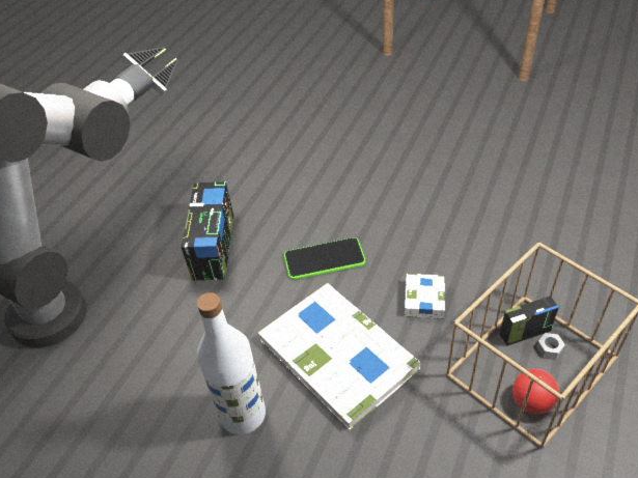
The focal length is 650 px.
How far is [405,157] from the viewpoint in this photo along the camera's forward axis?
150.3 cm

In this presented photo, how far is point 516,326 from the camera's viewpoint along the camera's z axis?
3.588 ft

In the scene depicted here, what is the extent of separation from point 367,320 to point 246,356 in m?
0.299

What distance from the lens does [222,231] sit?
1274mm

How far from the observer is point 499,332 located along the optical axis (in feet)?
3.788

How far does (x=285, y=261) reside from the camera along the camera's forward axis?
4.250 ft

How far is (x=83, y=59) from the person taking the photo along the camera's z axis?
1883 mm

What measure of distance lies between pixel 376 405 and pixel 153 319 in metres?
0.451

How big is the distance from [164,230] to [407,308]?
550 mm

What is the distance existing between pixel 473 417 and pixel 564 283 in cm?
34.6

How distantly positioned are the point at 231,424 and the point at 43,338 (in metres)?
0.400

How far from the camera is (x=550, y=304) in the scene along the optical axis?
1.101 metres

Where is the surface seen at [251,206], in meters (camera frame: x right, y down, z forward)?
(-0.146, -0.070, 1.420)

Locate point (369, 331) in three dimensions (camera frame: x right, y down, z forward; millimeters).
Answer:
(90, 164, 1147)

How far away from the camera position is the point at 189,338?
1.192 m

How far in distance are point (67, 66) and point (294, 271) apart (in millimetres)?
1037

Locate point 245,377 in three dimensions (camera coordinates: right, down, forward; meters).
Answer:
(-0.107, 0.203, 0.953)

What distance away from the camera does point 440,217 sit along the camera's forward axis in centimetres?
136.2
